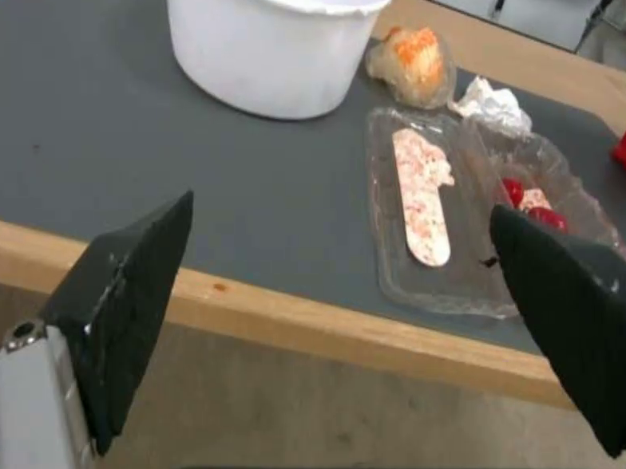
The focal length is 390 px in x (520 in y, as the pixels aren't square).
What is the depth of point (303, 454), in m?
0.916
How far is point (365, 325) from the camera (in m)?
0.252
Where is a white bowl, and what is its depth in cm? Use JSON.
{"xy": [275, 9], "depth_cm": 29.3}
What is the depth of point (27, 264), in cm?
22.3
